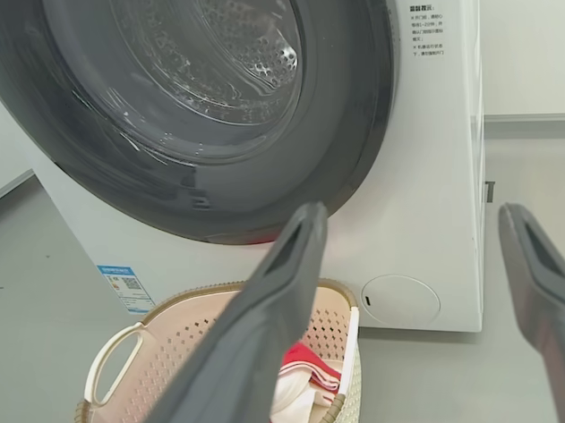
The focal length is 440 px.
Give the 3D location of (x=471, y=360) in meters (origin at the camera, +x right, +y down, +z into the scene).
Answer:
(0.242, 0.197, 0.550)

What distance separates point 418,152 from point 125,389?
407 mm

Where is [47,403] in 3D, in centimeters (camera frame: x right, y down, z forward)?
(-32.3, 26.9, 72.8)

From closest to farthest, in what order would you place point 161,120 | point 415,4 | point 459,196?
point 415,4, point 459,196, point 161,120

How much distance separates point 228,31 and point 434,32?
216 mm

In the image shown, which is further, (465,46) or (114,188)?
(114,188)

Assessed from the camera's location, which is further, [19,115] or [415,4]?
[19,115]

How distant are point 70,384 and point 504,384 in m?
0.61

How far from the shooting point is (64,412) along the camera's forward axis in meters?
0.70

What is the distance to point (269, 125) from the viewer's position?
484mm

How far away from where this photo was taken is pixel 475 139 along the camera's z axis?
17.17 inches

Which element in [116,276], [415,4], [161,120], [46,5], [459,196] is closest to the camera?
[415,4]

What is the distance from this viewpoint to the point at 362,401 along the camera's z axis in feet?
1.83

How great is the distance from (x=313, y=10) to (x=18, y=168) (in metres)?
1.12

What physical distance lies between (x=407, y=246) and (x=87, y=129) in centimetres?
38.3

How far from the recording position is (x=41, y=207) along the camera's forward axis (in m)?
1.30

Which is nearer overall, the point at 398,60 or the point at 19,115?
the point at 398,60

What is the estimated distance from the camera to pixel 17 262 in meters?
1.09

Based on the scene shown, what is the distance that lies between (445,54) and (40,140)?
45.6cm

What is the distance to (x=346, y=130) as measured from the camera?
1.283ft

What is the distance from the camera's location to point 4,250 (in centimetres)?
114.4

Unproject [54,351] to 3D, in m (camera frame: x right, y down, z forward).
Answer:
(-0.355, 0.220, 0.820)

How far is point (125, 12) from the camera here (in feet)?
1.63
